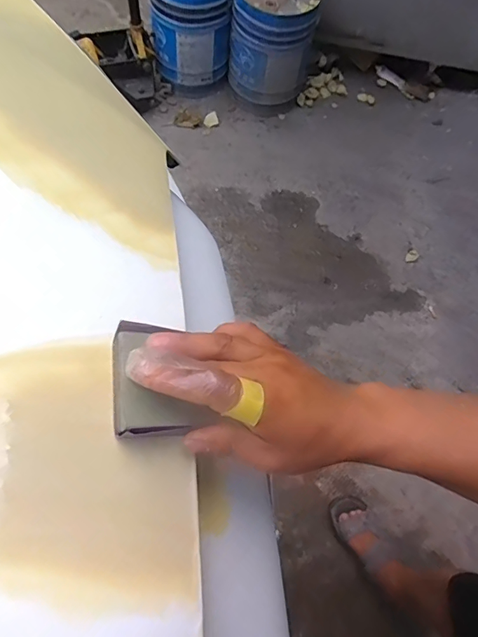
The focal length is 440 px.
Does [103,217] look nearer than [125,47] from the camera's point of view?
Yes

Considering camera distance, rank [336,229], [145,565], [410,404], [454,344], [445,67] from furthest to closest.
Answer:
1. [445,67]
2. [336,229]
3. [454,344]
4. [410,404]
5. [145,565]

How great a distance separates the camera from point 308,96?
5.288 feet

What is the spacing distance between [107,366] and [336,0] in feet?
5.298

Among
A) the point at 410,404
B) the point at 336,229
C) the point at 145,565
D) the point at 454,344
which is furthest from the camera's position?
the point at 336,229

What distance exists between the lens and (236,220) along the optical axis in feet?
4.503

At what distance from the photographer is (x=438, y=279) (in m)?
1.360

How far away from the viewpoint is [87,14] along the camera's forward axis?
5.755ft

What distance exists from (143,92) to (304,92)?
562 mm

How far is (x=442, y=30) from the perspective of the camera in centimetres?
147.9

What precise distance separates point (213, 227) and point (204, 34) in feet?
1.983

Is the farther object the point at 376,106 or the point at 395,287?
the point at 376,106

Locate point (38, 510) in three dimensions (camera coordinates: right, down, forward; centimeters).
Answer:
(-11.5, 11.1, 25.1)

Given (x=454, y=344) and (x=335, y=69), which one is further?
(x=335, y=69)

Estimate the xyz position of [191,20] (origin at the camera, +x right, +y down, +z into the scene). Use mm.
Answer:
(-143, -895, 1378)

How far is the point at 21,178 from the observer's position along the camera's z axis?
13.71 inches

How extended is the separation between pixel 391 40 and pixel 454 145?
0.419 meters

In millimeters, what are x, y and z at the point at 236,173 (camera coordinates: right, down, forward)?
(-10, -472, 1473)

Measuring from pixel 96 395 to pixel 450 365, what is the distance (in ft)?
3.857

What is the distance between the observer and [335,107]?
1636 mm

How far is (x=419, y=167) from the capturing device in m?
1.509

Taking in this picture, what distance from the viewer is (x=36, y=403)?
0.278 m

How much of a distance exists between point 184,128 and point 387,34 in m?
0.752
